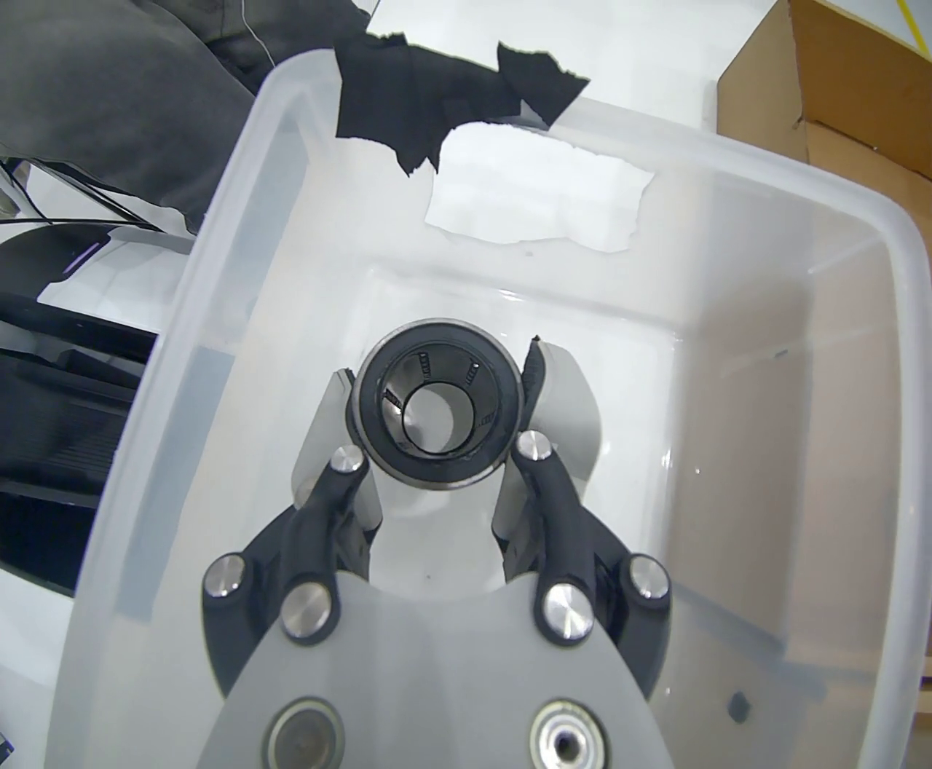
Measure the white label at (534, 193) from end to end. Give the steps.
True size: about 7.1 cm
Edge pixels: (440, 167), (635, 221)
Apparent size = sqrt((635 - 440)^2 + (221 - 167)^2) = 202 px
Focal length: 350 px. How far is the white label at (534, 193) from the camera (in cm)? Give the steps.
Distance from the camera = focal length * true size / apparent size = 350 * 7.1 / 202 = 12.3 cm
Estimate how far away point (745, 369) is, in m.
0.140
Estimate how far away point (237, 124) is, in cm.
32.3
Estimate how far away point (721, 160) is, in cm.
9.0
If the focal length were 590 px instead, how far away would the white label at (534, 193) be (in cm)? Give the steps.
Distance from the camera = focal length * true size / apparent size = 590 * 7.1 / 202 = 20.7 cm
